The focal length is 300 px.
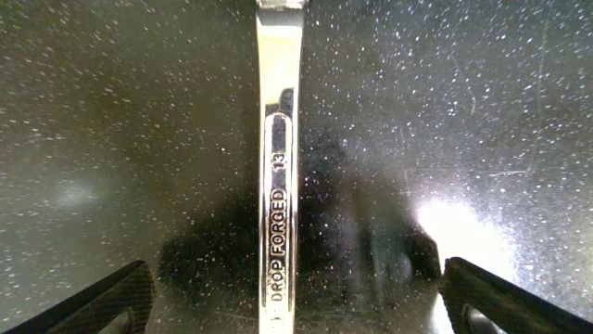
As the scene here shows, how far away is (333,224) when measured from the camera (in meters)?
0.102

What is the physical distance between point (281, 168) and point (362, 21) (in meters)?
0.056

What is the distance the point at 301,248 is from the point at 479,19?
0.317 feet

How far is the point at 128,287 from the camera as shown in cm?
8.8

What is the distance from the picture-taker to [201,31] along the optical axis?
10.1 centimetres

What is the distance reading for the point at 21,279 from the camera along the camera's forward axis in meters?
0.105

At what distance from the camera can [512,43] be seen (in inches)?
3.87

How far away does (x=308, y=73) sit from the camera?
101 millimetres

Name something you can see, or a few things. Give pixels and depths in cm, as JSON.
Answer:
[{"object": "shiny wrench bar", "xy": [280, 186], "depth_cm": 10.1}]

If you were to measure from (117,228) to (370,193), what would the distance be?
8.8 centimetres

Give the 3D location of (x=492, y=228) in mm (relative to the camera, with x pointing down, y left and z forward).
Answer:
(21, -68, 100)

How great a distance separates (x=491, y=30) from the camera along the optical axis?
3.88 inches

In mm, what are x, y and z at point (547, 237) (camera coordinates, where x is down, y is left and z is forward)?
(24, -86, 100)

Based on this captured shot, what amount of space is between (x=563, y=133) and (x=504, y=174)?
0.023 m

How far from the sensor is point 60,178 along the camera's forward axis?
0.104 meters
